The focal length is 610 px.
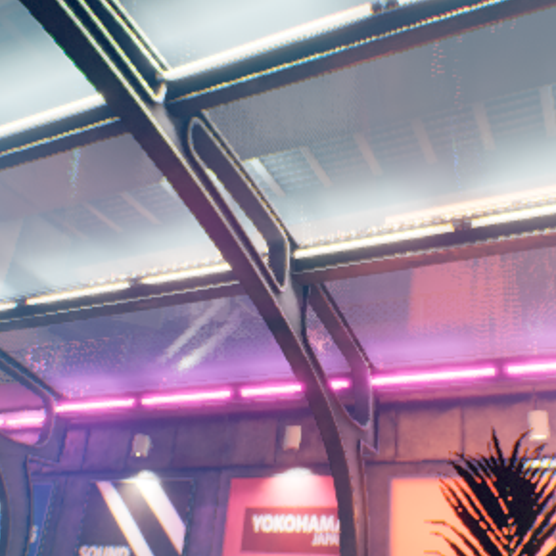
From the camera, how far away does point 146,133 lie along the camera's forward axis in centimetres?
602

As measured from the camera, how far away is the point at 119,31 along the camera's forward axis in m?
5.78

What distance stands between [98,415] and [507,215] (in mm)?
9432

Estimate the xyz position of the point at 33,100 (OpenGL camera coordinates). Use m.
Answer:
(-7.15, 5.17, -19.33)

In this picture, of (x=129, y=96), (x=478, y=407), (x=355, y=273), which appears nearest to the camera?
(x=129, y=96)

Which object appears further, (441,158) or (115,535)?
(441,158)

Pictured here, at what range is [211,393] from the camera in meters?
11.7

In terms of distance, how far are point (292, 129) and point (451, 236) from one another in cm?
999

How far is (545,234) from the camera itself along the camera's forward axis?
22.1 ft

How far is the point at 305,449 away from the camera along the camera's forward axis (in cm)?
1134

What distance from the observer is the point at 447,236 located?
24.5ft

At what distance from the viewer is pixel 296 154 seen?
19891mm

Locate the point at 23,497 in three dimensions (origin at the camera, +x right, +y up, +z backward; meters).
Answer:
(-5.00, -4.41, -12.37)

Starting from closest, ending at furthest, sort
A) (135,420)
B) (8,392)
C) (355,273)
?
(355,273) → (135,420) → (8,392)

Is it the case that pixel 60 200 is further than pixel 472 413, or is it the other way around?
pixel 60 200

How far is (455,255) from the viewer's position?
7315 millimetres

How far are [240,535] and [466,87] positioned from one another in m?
11.3

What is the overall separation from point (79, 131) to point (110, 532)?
8894 mm

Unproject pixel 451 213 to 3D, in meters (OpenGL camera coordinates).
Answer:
(5.53, 1.97, -19.13)

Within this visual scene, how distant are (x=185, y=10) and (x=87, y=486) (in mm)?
11583

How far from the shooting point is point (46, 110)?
19.5 metres

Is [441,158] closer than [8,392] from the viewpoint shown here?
No

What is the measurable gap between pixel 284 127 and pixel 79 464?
32.1 feet
